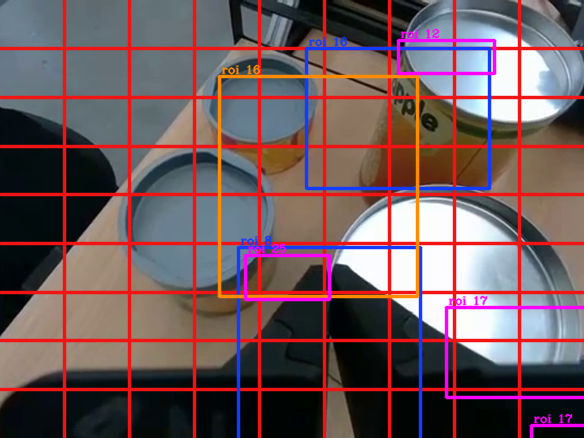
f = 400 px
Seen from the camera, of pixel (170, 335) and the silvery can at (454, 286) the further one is pixel (170, 335).
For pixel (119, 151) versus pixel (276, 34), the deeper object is pixel (119, 151).
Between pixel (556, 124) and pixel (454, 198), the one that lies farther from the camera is pixel (556, 124).
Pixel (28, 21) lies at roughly 160 centimetres from the camera.
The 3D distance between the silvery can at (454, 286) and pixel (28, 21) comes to 202 centimetres.
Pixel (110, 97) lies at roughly 141 centimetres from the camera.
